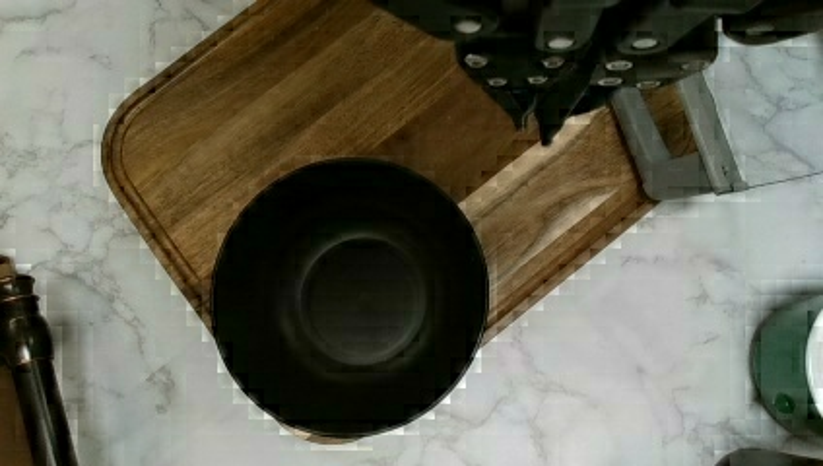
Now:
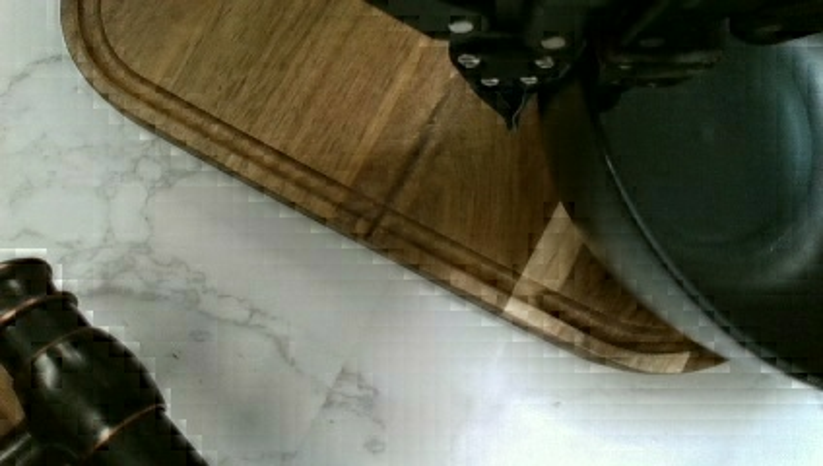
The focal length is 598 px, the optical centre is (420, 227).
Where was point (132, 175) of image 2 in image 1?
[110, 222]
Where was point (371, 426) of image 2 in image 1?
[164, 399]
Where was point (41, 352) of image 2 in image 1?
[13, 318]
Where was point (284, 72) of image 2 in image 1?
[197, 206]
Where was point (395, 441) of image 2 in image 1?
[171, 411]
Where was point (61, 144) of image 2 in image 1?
[83, 191]
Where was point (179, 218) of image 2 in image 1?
[121, 255]
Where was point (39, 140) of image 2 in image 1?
[74, 184]
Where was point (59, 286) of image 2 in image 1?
[53, 264]
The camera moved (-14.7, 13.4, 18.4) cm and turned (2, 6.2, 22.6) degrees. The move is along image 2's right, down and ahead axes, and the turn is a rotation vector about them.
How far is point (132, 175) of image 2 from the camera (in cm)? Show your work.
In image 1: (110, 222)
Lens distortion: small
Without the rotation = (110, 222) rotated by (-2, -6.2, -22.6) degrees = (51, 384)
Disparity in y = 384 − 175 = 209 px
Pixels from centre = 384 − 227 = 157 px
Depth = (focal length × move down − pixels from centre × move ahead) ÷ disparity = (598 × 13.4 − 157 × 18.4) ÷ 209 = (8013.2 − 2888.8) ÷ 209 = 5124.4 ÷ 209 = 24.5 cm
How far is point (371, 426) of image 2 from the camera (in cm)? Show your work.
In image 1: (164, 399)
Lens distortion: small
Without the rotation = (164, 399) rotated by (-2, -6.2, -22.6) degrees = (179, 534)
Disparity in x = 179 − 371 = -192 px
Pixels from centre = 179 − 420 = -241 px
Depth = (focal length × move right − pixels from centre × move ahead) ÷ disparity = (598 × (-14.7) − (-241) × 18.4) ÷ (-192) = (-8790.6 − (-4434.4)) ÷ (-192) = -4356.2 ÷ (-192) = 22.7 cm
